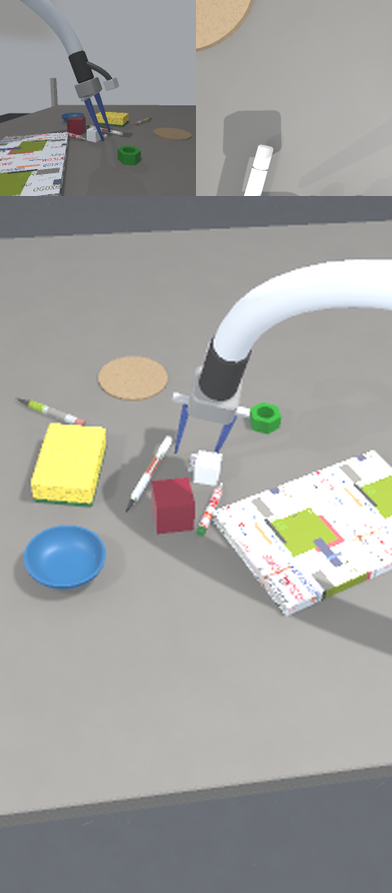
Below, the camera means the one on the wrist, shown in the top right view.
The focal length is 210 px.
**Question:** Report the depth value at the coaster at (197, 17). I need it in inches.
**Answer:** 7.2 in.

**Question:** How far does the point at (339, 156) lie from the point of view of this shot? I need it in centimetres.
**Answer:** 12.6 cm.

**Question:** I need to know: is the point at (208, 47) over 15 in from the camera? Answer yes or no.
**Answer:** No.

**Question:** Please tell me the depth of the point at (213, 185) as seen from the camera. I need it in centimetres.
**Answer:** 14.6 cm.

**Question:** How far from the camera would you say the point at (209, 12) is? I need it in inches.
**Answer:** 7.1 in.

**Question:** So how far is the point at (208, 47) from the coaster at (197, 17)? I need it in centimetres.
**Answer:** 3.0 cm.

